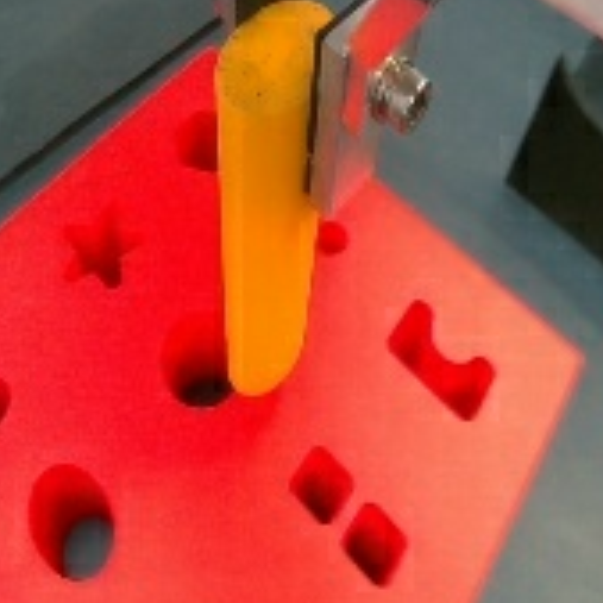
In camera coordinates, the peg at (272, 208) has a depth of 13.8 cm.
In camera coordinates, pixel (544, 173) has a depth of 33.9 cm.
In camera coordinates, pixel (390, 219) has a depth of 27.4 cm.
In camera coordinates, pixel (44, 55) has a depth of 32.5 cm.
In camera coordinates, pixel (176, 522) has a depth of 20.6 cm.
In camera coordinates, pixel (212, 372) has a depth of 27.3 cm.
